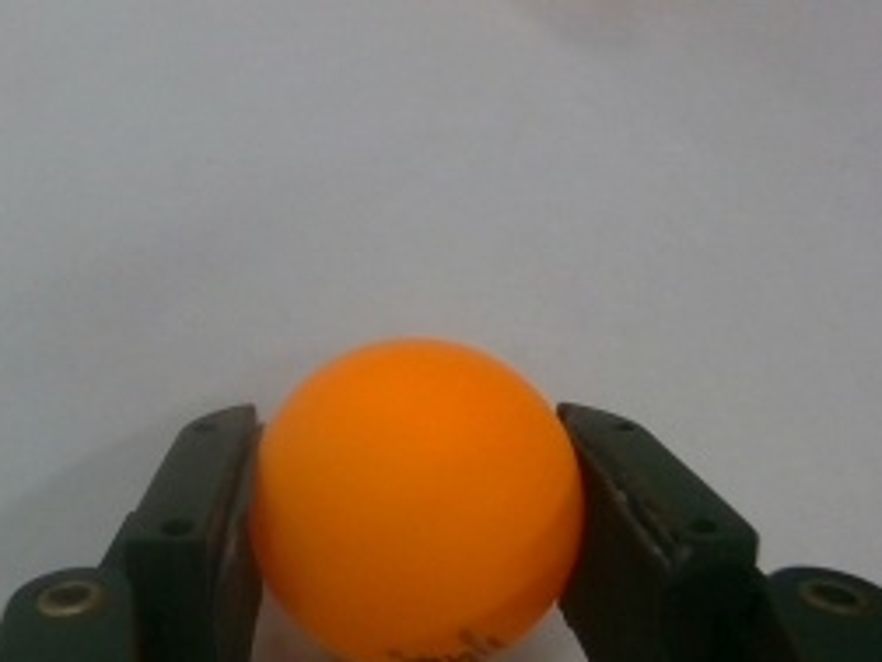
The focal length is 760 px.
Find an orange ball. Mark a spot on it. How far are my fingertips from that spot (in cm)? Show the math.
Where the fingertips would meet: pixel (398, 471), depth ≈ 11.4 cm
Orange ball: pixel (418, 502), depth ≈ 7.5 cm
Ahead = object depth - fingertip depth = 7.5 - 11.4 = -3.9 cm
Right of the fingertips ≈ -0.1 cm
Down from the fingertips ≈ 0.1 cm
Distance = √(ahead² + right² + down²) = √((-3.9)² + (-0.1)² + 0.1²) = 3.9 cm
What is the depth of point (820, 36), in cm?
22.8
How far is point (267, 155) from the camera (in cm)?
16.5
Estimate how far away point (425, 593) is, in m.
0.07
